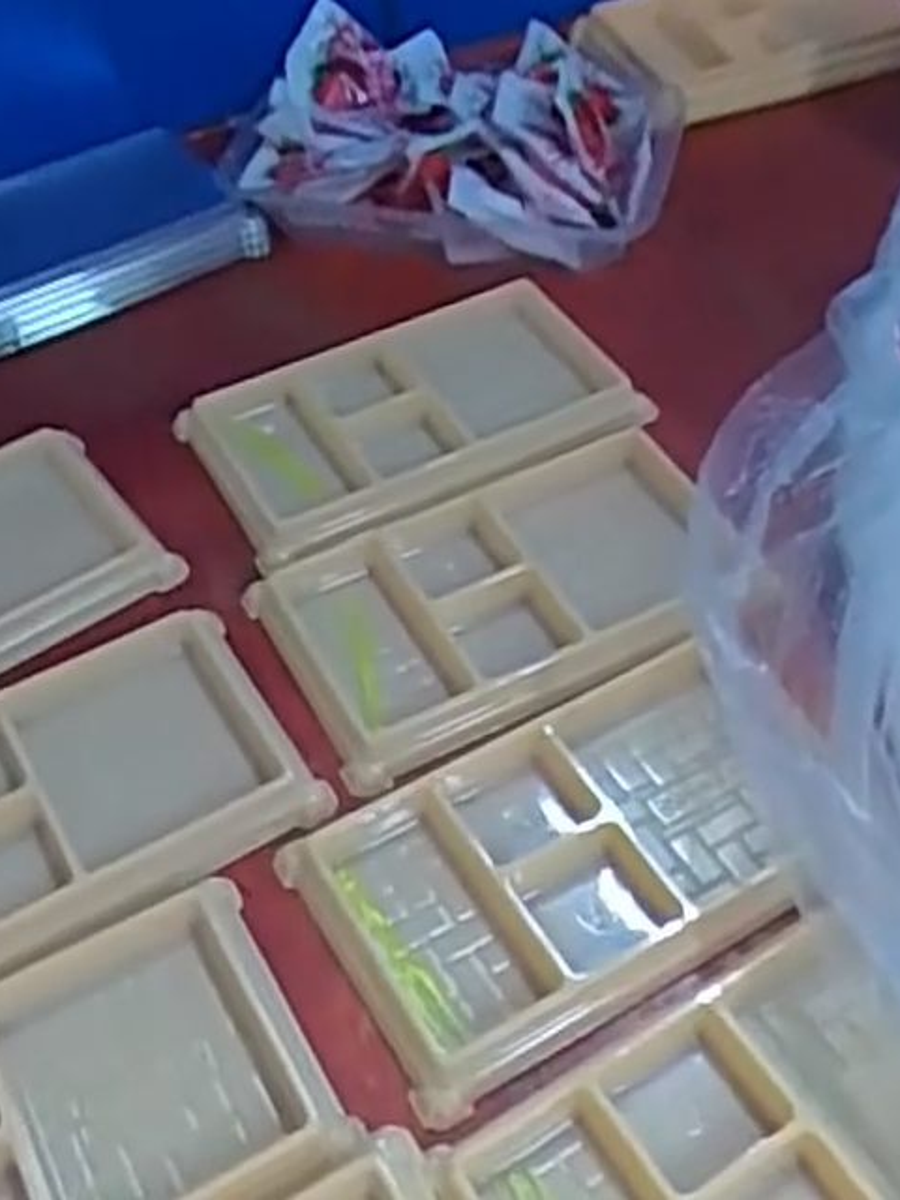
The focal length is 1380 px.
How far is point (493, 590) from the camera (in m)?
0.389
